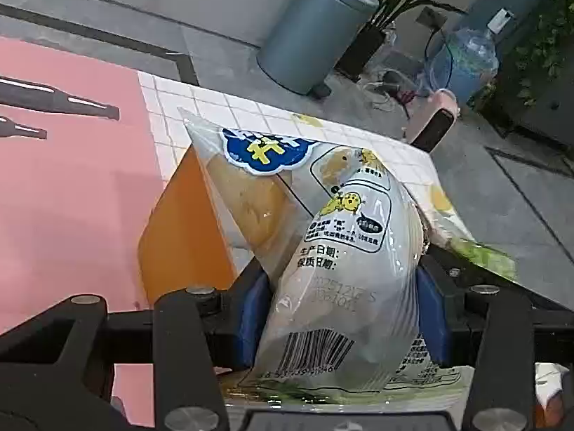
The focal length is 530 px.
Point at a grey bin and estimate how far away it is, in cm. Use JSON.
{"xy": [331, 5], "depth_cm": 150.8}
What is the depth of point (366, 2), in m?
1.519
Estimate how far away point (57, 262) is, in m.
0.305
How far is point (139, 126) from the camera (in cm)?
46.6
